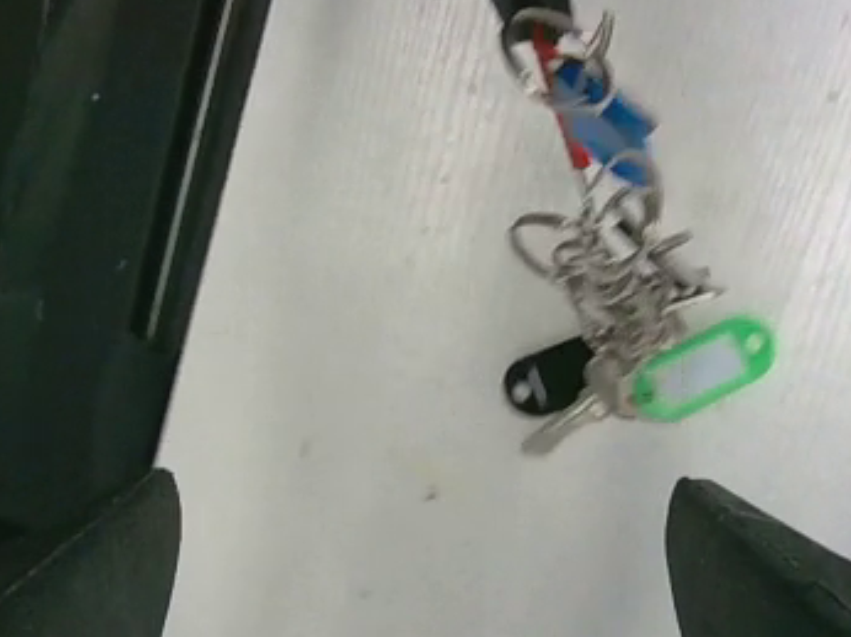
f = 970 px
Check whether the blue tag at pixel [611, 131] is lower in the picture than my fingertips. no
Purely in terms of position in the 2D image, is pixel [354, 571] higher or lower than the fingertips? lower
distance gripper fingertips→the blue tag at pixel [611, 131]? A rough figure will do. 10cm
